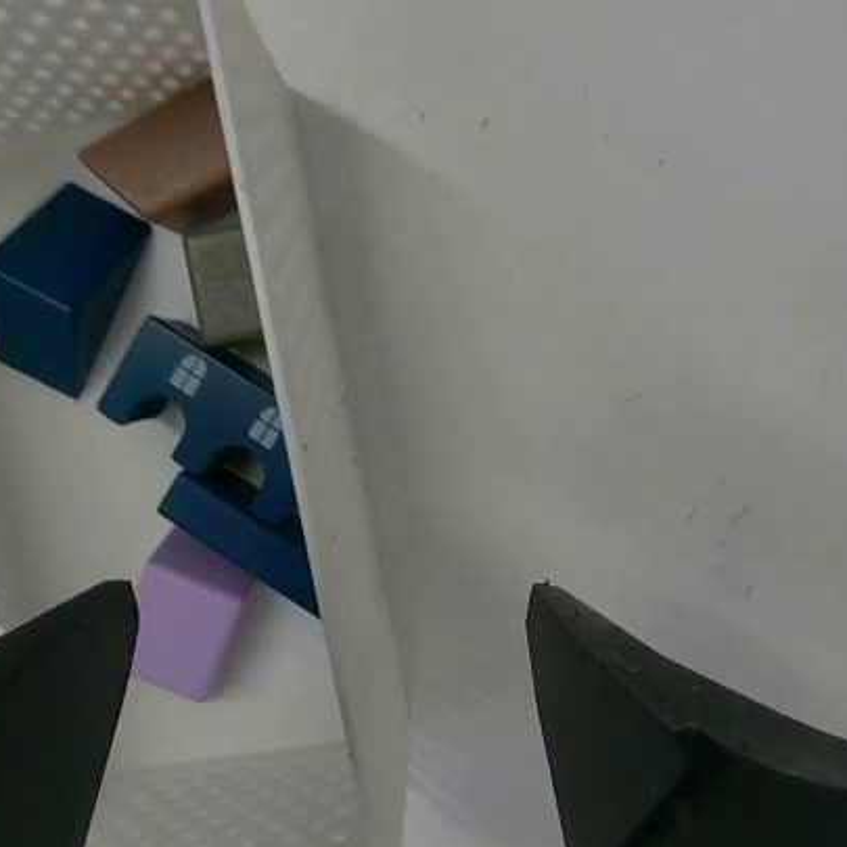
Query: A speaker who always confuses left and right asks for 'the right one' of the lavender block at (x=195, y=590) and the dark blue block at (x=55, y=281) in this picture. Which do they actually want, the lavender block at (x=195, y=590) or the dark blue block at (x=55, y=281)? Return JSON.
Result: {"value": "the dark blue block"}
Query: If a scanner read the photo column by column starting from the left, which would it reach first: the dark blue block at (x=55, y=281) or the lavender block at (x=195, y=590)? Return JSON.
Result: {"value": "the dark blue block"}
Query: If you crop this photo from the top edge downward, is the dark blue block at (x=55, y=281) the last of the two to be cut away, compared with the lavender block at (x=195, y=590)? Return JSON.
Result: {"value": "no"}
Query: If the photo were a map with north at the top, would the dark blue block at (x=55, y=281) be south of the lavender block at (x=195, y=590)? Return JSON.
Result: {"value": "no"}
